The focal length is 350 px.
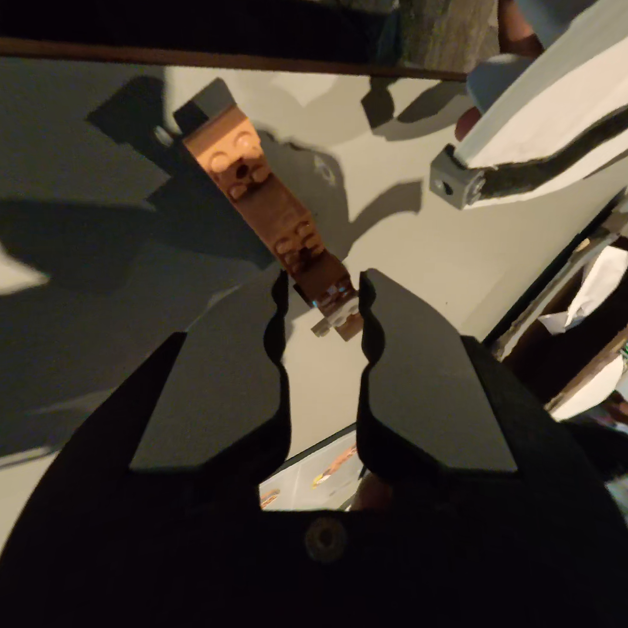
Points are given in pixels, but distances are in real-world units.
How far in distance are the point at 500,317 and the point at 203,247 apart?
33.7cm

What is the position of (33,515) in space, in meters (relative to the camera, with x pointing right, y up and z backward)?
(-0.044, -0.031, -0.058)

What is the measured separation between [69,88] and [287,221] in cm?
6.0

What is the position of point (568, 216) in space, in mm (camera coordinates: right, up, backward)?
(228, 88, -302)

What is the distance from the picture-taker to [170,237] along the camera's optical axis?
0.385ft

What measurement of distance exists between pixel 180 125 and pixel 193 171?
13 millimetres

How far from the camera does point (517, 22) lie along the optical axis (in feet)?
0.403

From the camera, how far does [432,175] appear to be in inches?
3.99

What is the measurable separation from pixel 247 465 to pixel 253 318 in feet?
0.134

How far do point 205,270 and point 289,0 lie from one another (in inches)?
3.36

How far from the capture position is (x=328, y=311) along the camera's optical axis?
127 millimetres

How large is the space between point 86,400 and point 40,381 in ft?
0.063

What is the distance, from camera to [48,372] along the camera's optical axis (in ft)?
0.406

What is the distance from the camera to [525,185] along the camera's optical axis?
0.344 ft

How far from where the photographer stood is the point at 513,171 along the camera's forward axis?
106mm

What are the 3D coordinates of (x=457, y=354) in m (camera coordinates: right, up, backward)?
(0.036, -0.010, -0.088)

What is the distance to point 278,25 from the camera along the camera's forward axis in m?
0.085

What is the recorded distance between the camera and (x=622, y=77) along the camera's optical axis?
0.074 meters
